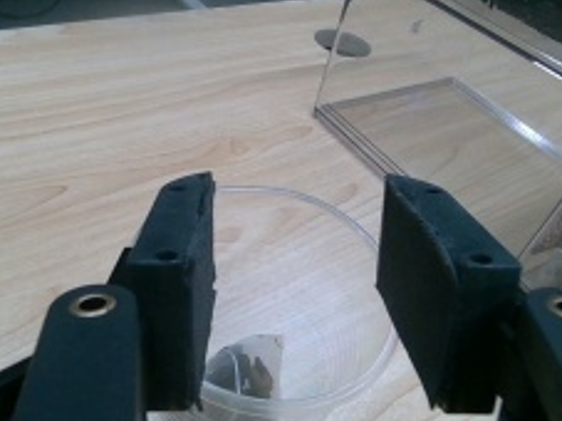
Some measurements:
camera distance: the surface at (206, 107) less than the surface at (444, 144)?
[A] No [B] Yes
A
Which object has the greater depth, the surface at (417, 164) or the surface at (479, 50)?
[A] the surface at (479, 50) [B] the surface at (417, 164)
B
The surface at (553, 102) — depth?
[A] 24 centimeters [B] 12 centimeters
A
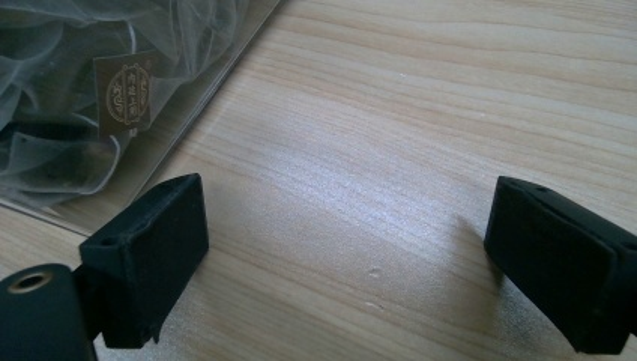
camera distance: the surface at (299, 27) less than the surface at (484, 160)?
[A] No [B] Yes
A
The surface at (341, 199) — depth?
[A] 20 centimeters [B] 10 centimeters
B
